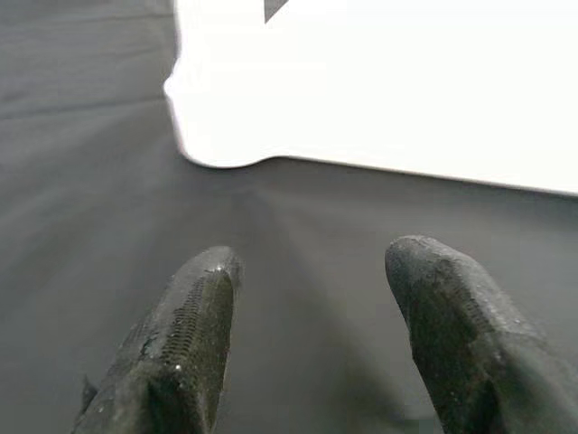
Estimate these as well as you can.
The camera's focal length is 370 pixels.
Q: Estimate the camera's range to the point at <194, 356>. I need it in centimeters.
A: Looking through the camera, the point at <194, 356> is about 6.3cm away.
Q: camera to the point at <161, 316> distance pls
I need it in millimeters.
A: The estimated depth of the point at <161, 316> from the camera is 68mm.
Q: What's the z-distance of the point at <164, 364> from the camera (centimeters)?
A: From the lens, the point at <164, 364> is about 6.1cm away.
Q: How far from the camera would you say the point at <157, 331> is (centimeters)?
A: The point at <157, 331> sits 6.5cm from the camera.
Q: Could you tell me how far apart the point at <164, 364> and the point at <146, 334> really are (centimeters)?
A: As the crow flies, the point at <164, 364> to the point at <146, 334> is 0.8cm.
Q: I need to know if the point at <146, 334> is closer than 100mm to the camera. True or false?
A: True.
